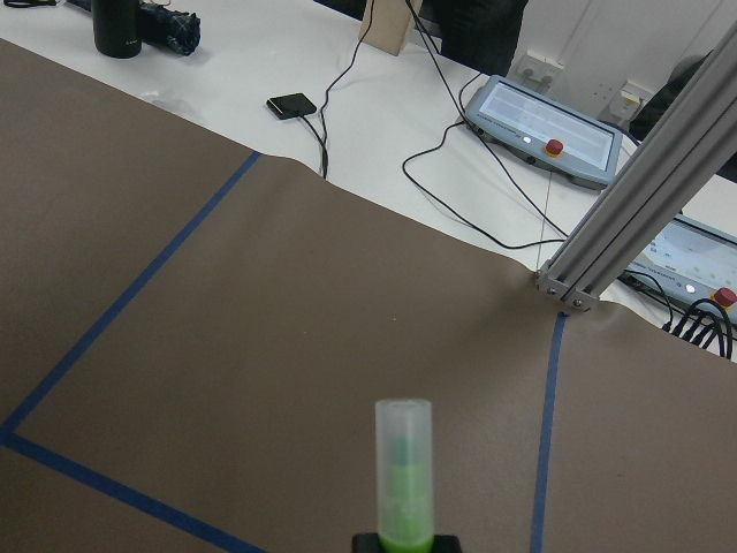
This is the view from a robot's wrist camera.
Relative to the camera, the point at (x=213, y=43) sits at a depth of 0.975 meters.
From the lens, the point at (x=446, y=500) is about 0.431 meters away.
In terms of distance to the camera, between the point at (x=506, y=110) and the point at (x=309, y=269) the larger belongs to the point at (x=506, y=110).
